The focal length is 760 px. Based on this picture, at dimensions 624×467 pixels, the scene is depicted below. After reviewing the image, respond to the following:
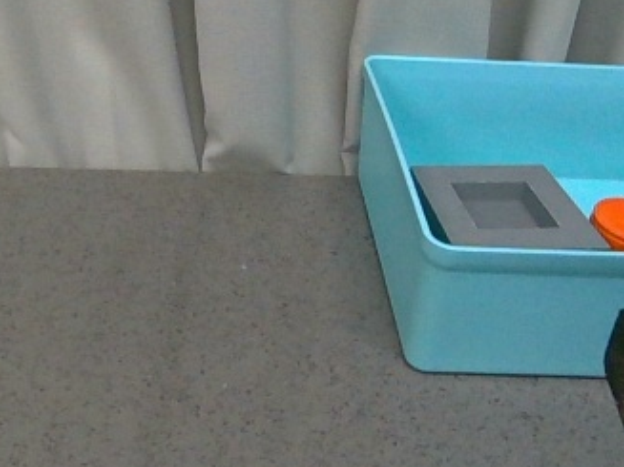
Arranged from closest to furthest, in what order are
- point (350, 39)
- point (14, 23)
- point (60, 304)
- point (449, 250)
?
1. point (449, 250)
2. point (60, 304)
3. point (14, 23)
4. point (350, 39)

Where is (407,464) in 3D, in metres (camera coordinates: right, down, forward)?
(0.049, 0.121, 0.417)

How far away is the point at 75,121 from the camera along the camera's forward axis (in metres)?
0.60

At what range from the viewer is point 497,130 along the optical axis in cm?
64.1

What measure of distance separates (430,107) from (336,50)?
88 millimetres

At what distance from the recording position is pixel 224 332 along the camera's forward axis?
0.48 metres

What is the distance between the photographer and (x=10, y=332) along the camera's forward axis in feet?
1.50

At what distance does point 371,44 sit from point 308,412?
28.9 centimetres

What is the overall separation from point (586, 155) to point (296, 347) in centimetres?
33.1

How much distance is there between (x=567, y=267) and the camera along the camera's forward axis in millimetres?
417

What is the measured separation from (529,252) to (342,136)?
267mm

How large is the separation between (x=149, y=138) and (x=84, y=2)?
0.12m

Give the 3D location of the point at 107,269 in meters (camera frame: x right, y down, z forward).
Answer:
(-0.142, 0.025, 0.519)

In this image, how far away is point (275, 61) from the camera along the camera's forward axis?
57.4 cm

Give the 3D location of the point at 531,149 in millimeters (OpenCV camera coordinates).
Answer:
(179, -70, 656)

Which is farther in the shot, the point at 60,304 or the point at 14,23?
the point at 14,23

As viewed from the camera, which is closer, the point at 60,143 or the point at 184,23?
the point at 184,23

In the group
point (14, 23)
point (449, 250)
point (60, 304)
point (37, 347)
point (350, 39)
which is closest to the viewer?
point (449, 250)

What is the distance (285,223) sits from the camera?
58.4cm

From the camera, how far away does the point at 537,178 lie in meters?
0.51

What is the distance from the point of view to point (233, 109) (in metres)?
0.58

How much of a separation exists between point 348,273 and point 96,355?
18.6 cm

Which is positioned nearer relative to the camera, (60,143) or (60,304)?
(60,304)
